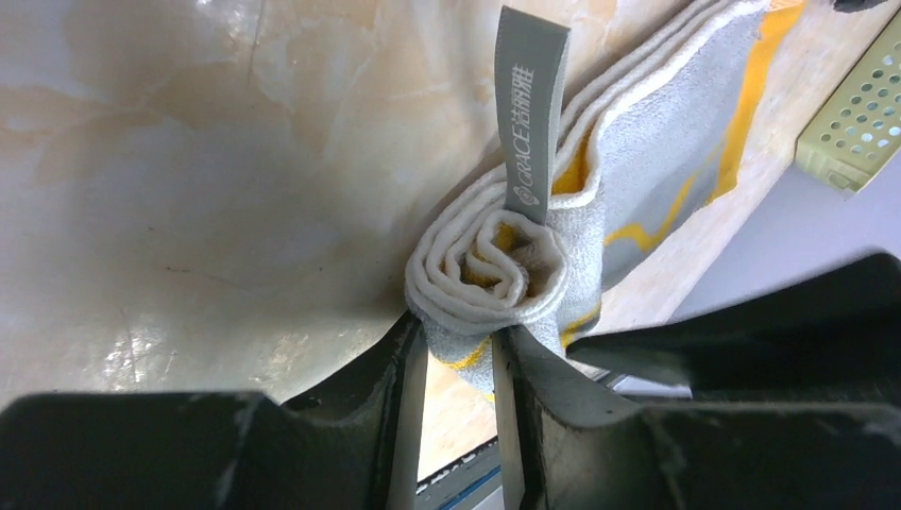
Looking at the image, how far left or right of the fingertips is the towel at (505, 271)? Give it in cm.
right: 1.3
